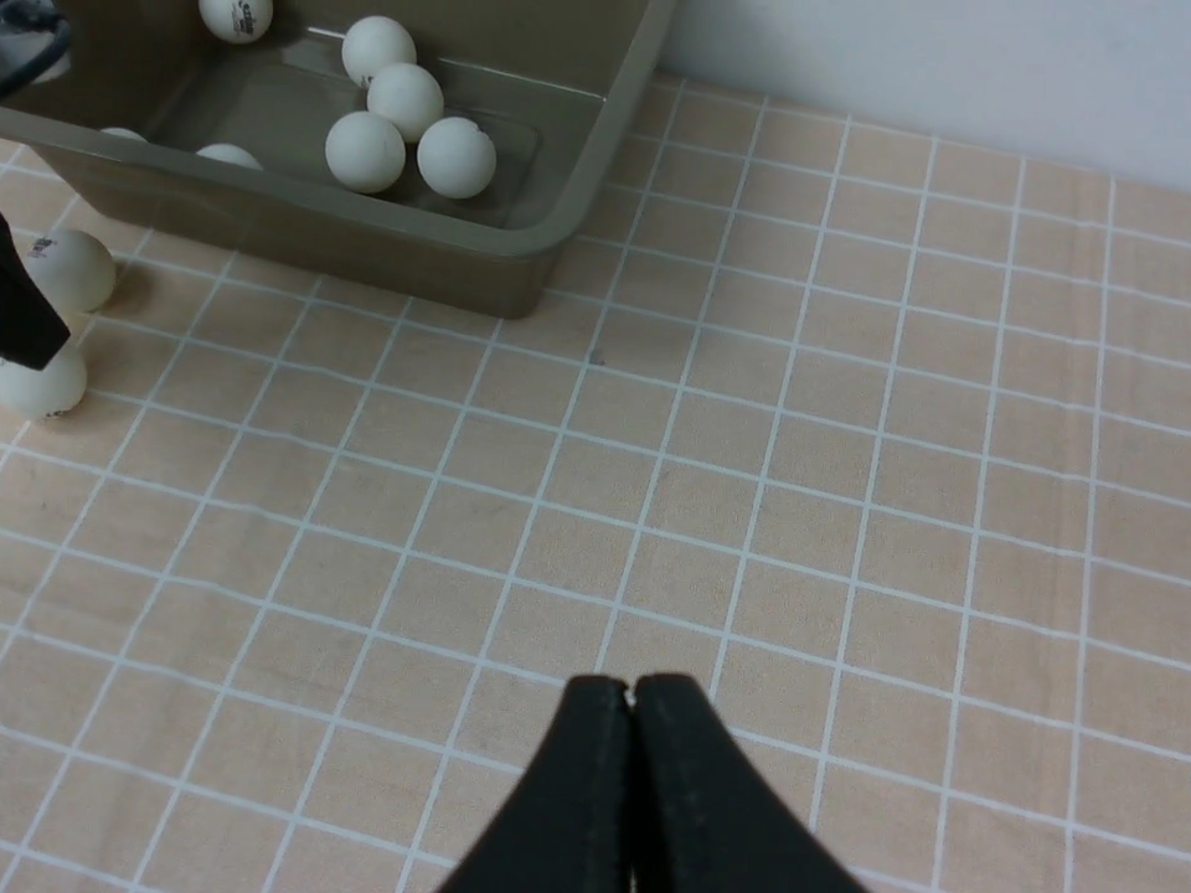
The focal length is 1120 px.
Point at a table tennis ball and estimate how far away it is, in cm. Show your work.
Pixel: (455, 156)
Edge pixels: (427, 130), (485, 188)
Span in pixels = sqrt((485 - 427)^2 + (188 - 130)^2) = 82 px
Real span: about 4.0 cm
Depth = focal length * real span / span in pixels = 1120 * 4.0 / 82 = 54.6 cm
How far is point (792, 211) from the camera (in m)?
0.594
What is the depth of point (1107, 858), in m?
0.428
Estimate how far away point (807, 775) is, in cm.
44.3
